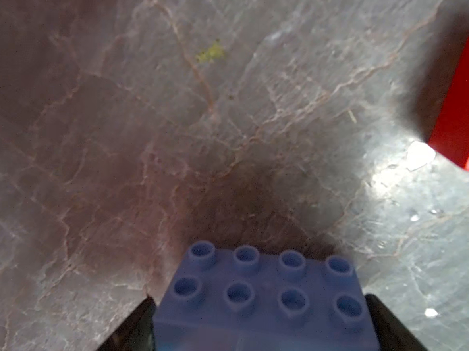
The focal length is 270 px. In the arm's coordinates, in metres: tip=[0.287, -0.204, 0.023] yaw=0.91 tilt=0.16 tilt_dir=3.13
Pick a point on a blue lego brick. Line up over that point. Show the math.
Blue lego brick: at (269, 317)
Going straight down, the gripper lands at: (259, 309)
Gap right in the image ≈ 0.004 m
Gap up in the image ≈ 0.012 m (as if seen from straight overhead; perspective puts the point's pixel below the landing spot)
Image right, in the arm's axes = (cos(yaw), sin(yaw)) = (cos(0.91), sin(0.91)) = (0.614, 0.790)
Image up, in the arm's axes = (-sin(yaw), cos(yaw)) = (-0.790, 0.614)
Move = gap right * image right + gap up * image up = 0.004 * (0.614, 0.790) + 0.012 * (-0.790, 0.614) = (-0.007, 0.011) m
New position = tip + move = (0.287, -0.204) + (-0.007, 0.011) = (0.280, -0.193) m
Length of the move = sqrt((-0.007)^2 + 0.011^2) = 0.013 m
Lined up before moving (within 0.02 m)? 0.013 < 0.02, so yes
